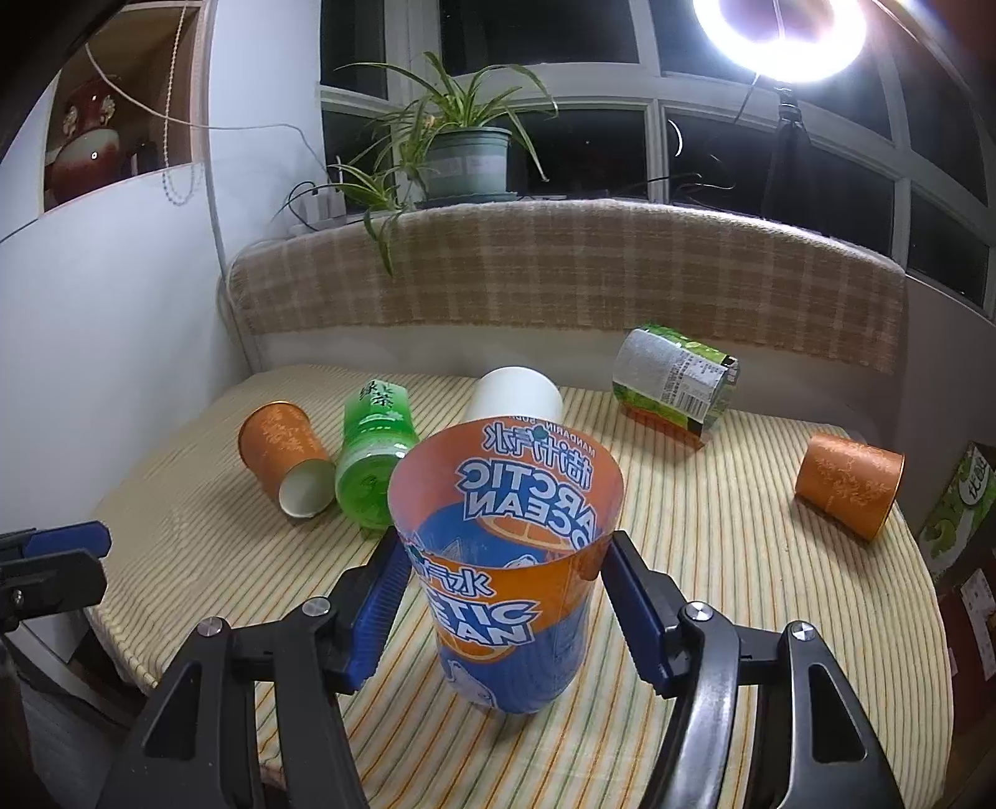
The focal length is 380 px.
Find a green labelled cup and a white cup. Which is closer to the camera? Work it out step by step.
Green labelled cup: pixel (676, 386), depth ≈ 28.5 cm
White cup: pixel (517, 396), depth ≈ 25.7 cm
Depths: 25.7 < 28.5
Closer to the camera: white cup
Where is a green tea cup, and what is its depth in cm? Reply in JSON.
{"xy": [374, 455], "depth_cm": 22.1}
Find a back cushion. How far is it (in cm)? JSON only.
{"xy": [561, 280], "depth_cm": 36.2}
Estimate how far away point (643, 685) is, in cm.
15.2
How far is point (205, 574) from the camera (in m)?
0.213
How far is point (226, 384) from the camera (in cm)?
52.8
